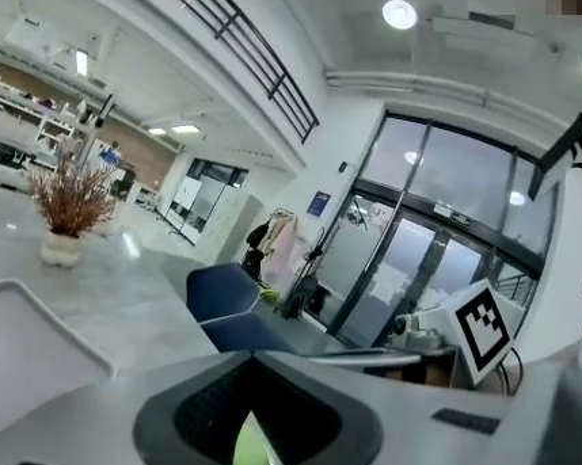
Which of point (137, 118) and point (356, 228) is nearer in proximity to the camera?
point (356, 228)

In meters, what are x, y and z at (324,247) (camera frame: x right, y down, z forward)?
(0.619, 0.265, 3.758)

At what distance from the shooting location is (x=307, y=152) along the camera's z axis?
409.9cm

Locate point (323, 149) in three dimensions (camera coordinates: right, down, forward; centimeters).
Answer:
(68.0, -165.9, 408.4)

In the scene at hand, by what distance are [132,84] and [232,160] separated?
9.644ft

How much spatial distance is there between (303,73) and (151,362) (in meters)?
4.754

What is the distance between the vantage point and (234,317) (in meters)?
0.497

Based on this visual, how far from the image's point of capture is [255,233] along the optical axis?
3540mm

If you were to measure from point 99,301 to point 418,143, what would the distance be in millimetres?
4697

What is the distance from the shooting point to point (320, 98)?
4227 millimetres

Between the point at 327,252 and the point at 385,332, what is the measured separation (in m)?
1.666

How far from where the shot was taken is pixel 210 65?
205.8 centimetres

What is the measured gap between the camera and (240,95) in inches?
100.84

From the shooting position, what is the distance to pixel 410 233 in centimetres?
332.0

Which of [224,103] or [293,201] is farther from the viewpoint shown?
[293,201]

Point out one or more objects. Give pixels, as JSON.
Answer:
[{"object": "green vegetable", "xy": [247, 461]}]

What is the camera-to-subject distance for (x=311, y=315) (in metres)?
3.437

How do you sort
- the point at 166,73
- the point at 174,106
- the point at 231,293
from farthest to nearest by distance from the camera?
the point at 174,106, the point at 166,73, the point at 231,293
